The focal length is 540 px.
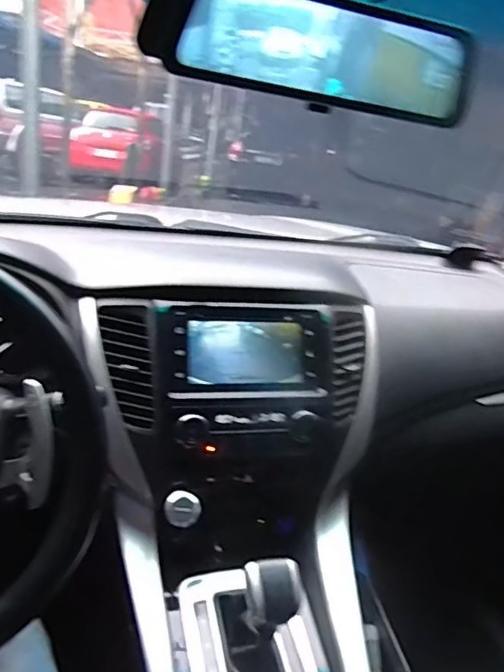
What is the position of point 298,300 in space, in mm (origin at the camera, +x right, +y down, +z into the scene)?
(63, -48, 750)

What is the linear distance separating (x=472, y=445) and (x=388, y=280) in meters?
0.339

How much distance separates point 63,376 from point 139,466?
16.1cm

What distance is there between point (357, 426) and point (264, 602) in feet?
0.886

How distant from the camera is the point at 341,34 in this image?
42.1 centimetres

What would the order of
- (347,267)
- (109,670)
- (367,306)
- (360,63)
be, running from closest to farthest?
(360,63) → (109,670) → (367,306) → (347,267)

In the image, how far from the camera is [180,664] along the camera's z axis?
61.3cm

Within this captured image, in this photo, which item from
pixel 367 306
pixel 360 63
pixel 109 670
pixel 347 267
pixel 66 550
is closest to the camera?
pixel 360 63

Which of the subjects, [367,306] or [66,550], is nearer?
[66,550]

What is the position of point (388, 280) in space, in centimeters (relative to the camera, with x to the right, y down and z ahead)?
(23.3, -9.5, 94.4)

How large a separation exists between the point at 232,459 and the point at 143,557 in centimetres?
16.3

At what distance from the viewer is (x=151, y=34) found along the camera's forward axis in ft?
1.284

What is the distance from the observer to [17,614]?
0.456 m

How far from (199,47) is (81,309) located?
365 mm

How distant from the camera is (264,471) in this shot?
711 millimetres

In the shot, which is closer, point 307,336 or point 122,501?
point 122,501

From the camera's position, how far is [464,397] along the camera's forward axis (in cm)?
92.9

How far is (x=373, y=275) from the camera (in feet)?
3.110

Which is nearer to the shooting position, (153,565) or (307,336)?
(153,565)

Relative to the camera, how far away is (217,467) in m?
0.693

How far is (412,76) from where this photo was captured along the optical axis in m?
0.451

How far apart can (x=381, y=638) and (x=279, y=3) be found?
78.8 centimetres

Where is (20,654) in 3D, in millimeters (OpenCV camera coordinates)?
(-239, 329, 549)
